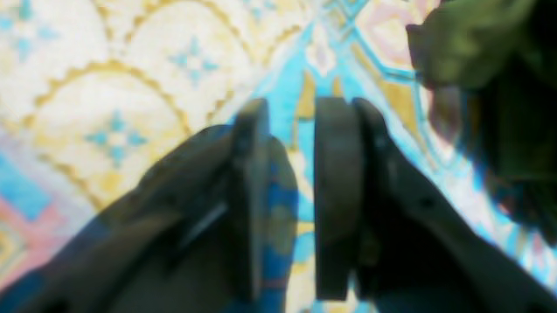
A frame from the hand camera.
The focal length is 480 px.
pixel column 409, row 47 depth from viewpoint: 18 cm
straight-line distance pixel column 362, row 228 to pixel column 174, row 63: 6 cm
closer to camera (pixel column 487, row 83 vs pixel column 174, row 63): Pixel column 174, row 63
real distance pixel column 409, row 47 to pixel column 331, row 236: 11 cm
